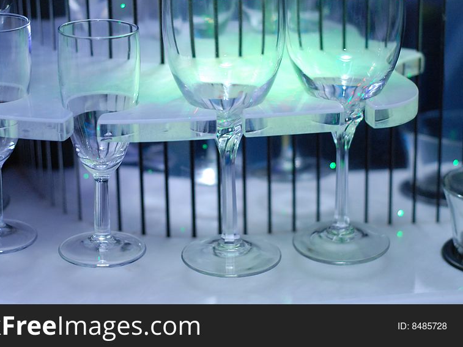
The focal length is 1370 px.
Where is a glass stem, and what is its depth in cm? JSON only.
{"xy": [227, 170], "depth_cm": 93.2}
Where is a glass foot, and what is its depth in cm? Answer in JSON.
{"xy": [231, 256], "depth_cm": 95.7}
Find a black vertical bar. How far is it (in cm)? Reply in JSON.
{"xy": [270, 138], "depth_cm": 101.6}
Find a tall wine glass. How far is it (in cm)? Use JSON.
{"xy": [226, 84], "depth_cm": 86.3}
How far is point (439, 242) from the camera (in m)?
0.999
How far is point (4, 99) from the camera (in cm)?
92.7
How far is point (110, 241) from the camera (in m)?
0.985
